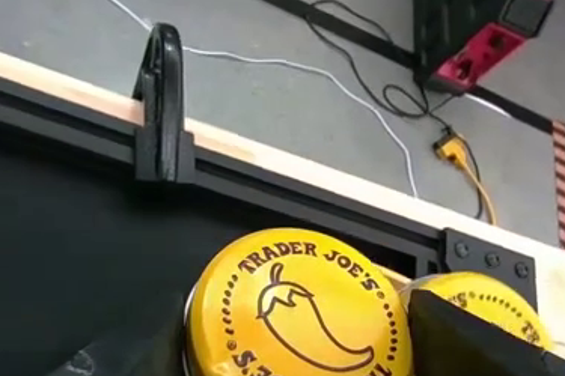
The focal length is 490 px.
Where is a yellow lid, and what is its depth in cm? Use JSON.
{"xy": [300, 358], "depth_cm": 9.1}
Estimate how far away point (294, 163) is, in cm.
26.2
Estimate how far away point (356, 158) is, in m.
1.373
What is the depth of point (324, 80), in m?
1.430
